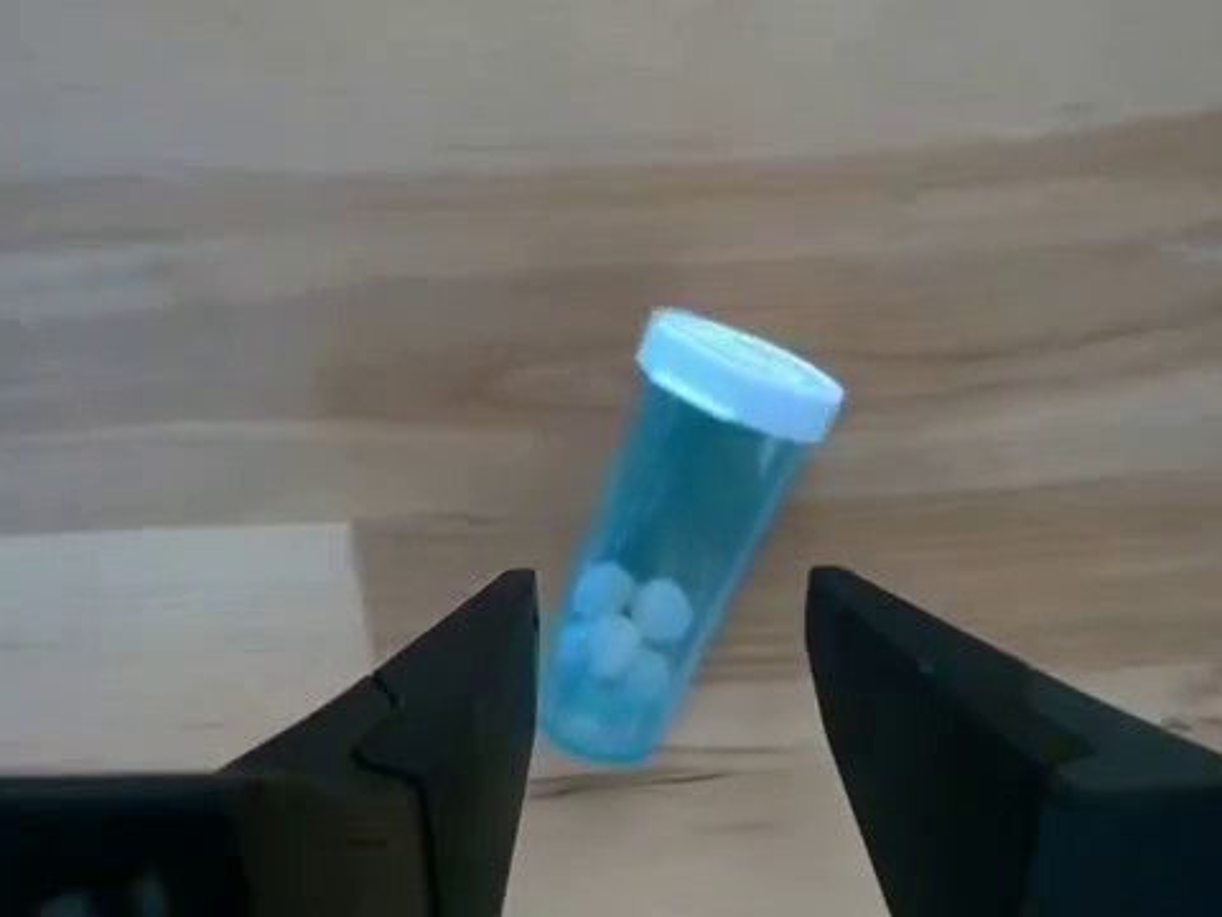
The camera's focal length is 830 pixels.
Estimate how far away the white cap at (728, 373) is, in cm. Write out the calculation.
Physical span ≈ 2.8 cm
Endpoints: (641, 341), (837, 414)
Span in pixels = √((837 − 641)² + (414 − 341)²) = 209 px
Depth = focal length × physical span / span in pixels = 830 × 2.8 / 209 = 11.1 cm
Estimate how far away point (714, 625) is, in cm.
13.1
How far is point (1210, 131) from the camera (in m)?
0.110
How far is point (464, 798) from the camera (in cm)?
7.0
